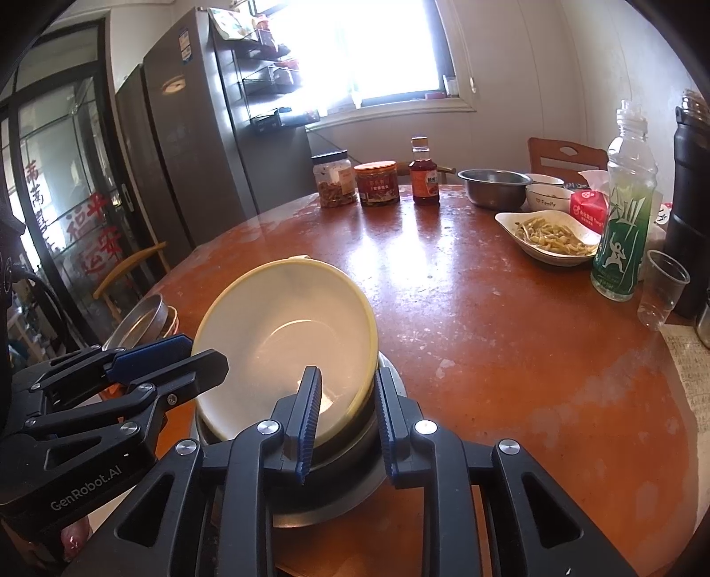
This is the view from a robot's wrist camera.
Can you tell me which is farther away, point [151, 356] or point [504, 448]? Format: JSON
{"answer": "point [151, 356]"}
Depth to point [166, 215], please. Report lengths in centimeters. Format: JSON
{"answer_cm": 123.4}
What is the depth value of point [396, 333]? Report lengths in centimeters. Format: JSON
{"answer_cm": 26.0}
